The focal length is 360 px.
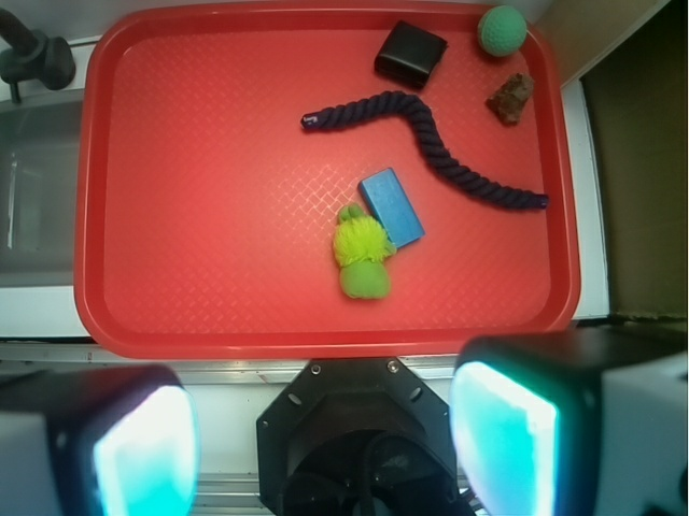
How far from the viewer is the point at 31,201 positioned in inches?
11.51

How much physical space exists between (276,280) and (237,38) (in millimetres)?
219

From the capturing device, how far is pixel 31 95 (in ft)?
0.980

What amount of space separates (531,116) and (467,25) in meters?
0.102

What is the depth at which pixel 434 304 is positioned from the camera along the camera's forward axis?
0.293 metres

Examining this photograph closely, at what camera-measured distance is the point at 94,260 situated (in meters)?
0.282

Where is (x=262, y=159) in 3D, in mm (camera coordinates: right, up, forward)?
(-55, 87, 298)

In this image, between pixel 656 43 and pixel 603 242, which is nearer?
pixel 656 43

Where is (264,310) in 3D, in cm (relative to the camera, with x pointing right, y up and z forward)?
(-5.1, -3.8, 28.9)

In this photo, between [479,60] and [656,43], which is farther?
[479,60]

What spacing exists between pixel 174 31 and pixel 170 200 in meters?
0.156

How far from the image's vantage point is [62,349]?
0.284 m

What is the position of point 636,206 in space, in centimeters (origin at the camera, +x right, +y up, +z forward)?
(25.7, 4.7, 27.3)

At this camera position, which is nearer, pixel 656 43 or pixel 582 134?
pixel 656 43

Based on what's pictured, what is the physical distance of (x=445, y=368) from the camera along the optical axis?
0.289 meters

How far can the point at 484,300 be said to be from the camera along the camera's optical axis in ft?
0.965

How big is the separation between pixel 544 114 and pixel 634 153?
80mm

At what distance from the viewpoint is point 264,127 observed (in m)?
0.300

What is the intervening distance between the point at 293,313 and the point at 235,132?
0.161 m

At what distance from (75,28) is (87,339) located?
0.284 meters

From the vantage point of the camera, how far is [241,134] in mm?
299
